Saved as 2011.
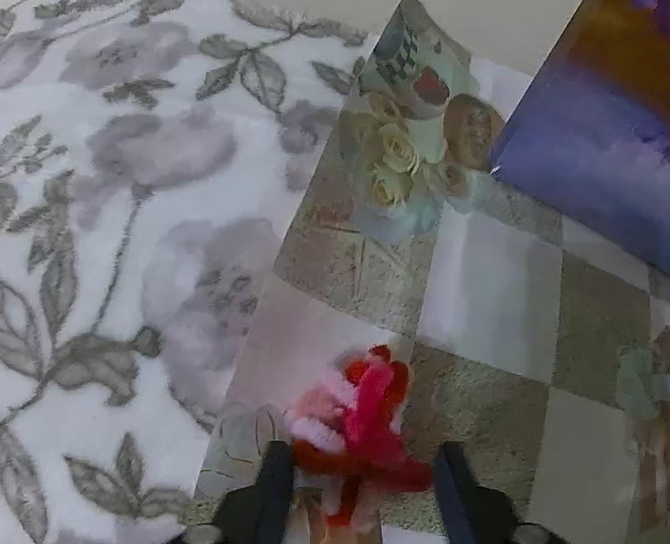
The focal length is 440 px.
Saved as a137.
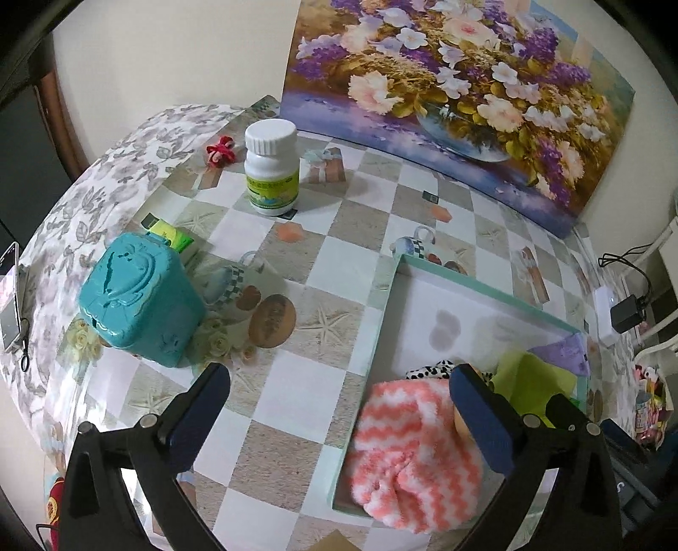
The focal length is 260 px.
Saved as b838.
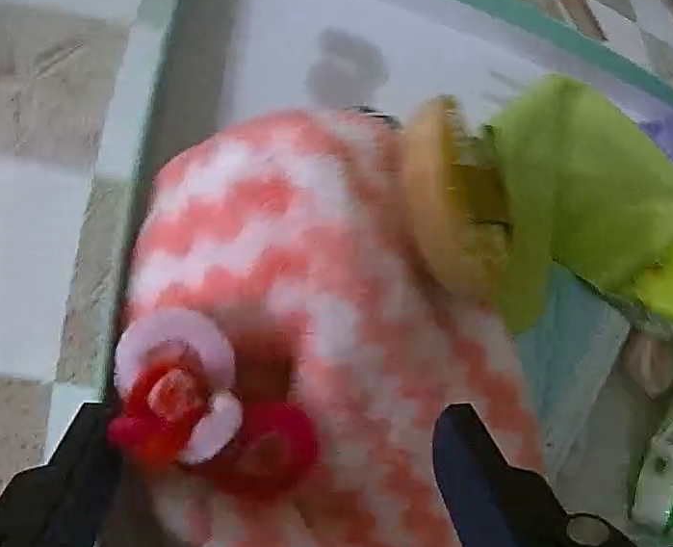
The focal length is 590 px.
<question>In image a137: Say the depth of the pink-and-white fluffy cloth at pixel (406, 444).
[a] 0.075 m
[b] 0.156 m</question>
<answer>[b]</answer>
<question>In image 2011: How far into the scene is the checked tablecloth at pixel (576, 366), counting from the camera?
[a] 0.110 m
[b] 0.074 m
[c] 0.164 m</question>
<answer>[c]</answer>
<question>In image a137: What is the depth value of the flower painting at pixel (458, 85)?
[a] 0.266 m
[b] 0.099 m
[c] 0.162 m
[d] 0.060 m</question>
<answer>[a]</answer>
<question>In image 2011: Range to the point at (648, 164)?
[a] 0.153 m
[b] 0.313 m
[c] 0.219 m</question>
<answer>[a]</answer>
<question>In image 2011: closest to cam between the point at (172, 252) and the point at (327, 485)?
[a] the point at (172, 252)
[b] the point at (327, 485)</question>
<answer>[b]</answer>
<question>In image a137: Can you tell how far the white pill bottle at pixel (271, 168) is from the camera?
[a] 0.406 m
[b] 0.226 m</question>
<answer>[b]</answer>
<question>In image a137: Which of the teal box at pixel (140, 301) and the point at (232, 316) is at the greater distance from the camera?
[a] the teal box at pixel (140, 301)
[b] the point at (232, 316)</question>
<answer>[b]</answer>
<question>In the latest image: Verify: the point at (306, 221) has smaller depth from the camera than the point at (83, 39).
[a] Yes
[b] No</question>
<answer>[a]</answer>
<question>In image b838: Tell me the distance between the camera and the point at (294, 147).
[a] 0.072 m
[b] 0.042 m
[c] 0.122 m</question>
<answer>[c]</answer>
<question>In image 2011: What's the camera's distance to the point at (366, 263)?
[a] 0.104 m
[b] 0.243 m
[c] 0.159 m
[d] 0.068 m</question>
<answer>[c]</answer>
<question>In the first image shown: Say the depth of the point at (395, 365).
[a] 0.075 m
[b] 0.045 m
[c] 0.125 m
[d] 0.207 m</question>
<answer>[c]</answer>
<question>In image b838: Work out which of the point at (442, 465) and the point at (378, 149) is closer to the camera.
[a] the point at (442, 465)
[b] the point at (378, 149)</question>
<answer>[a]</answer>
